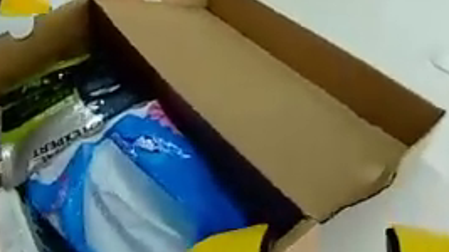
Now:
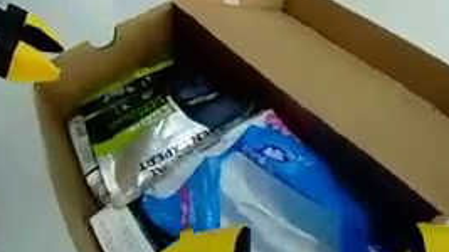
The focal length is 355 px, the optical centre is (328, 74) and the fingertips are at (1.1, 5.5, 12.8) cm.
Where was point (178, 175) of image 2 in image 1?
[60, 161]
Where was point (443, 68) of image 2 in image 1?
[363, 68]
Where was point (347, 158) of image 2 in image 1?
[221, 153]
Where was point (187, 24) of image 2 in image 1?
[100, 18]
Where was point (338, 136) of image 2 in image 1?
[211, 128]
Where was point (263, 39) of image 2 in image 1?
[173, 35]
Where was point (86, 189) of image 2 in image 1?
out of view
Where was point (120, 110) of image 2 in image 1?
[32, 100]
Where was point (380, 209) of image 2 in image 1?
[253, 208]
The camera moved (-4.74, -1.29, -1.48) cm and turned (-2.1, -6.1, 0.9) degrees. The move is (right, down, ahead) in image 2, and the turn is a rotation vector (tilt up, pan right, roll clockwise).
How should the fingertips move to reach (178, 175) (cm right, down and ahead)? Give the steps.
Match in image 1: (60, 161)
Lens distortion: too large to triangulate
Depth by eye: about 19.0 cm
Right of the camera: about -8.8 cm
Down from the camera: about 6.0 cm
From the fingertips = (right, down, depth) - fingertips = (-8.8, 6.0, 19.0) - (1.1, 5.5, 12.8) = (-9.9, 0.5, 6.2) cm
Would the fingertips close on that exact spot? no
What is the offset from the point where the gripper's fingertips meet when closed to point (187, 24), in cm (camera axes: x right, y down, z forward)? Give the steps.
Match in image 1: (100, 18)
Lens distortion: too large to triangulate
Depth by eye: about 29.7 cm
Right of the camera: about -12.5 cm
Down from the camera: about -4.5 cm
From the fingertips = (right, down, depth) - fingertips = (-12.5, -4.5, 29.7) - (1.1, 5.5, 12.8) = (-13.6, -10.0, 16.9) cm
Would the fingertips close on that exact spot? no
